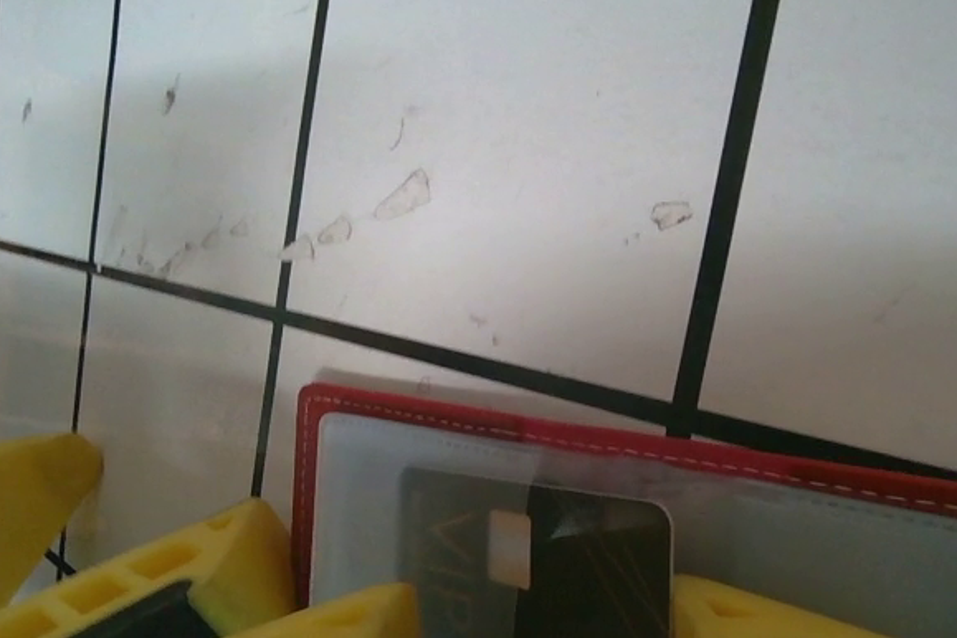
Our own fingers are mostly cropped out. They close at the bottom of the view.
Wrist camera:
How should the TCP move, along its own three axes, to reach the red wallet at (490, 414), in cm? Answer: 0.7 to the left, 1.4 up, 3.2 forward
